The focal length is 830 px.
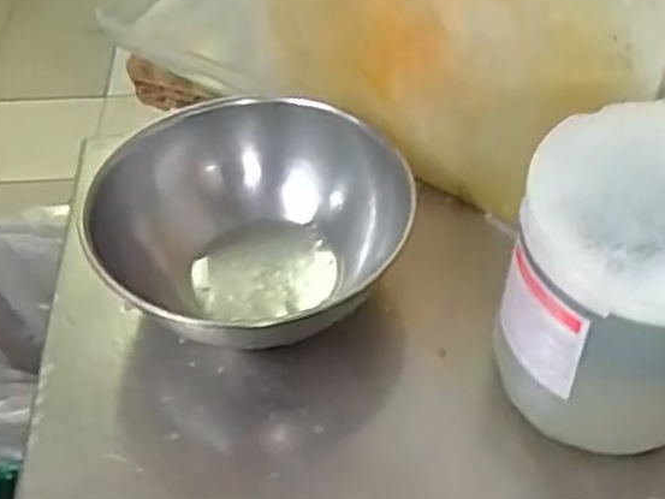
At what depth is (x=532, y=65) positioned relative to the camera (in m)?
0.548

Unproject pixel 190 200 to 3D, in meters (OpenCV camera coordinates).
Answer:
(-0.105, -0.037, 0.635)

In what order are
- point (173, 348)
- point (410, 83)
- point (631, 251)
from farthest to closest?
point (410, 83) > point (173, 348) > point (631, 251)

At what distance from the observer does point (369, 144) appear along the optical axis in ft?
1.959

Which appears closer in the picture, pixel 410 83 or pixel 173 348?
pixel 173 348

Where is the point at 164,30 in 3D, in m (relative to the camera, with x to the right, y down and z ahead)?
(-0.191, -0.252, 0.974)

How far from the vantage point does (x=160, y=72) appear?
0.936 metres

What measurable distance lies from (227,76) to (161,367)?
0.391 metres

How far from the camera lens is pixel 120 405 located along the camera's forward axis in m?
0.575

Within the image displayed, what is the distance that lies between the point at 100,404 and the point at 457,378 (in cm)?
24.5

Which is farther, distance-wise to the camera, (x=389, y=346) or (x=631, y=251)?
(x=389, y=346)

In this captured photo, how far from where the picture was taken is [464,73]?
0.591m

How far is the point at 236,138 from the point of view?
657 millimetres

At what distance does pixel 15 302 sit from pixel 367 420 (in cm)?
72.2

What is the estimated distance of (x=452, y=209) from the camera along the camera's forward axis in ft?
2.267

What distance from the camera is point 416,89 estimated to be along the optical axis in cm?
64.7

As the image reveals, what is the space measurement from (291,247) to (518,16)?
242 millimetres

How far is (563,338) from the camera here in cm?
44.0

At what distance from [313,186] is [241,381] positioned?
156 millimetres

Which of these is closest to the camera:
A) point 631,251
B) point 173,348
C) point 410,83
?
point 631,251

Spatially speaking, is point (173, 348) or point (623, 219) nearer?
point (623, 219)

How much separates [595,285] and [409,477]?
26.0 cm

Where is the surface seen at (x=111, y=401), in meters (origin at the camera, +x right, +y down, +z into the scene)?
(-0.146, 0.101, 0.576)
